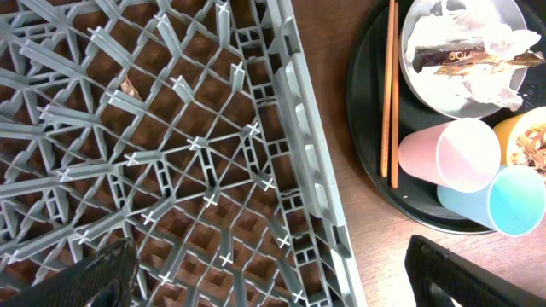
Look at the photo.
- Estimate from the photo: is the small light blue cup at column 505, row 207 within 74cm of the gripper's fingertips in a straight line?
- yes
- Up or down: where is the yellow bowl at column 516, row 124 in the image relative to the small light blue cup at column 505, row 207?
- up
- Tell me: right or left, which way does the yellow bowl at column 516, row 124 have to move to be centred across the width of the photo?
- left
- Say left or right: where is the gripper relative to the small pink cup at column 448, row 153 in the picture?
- left
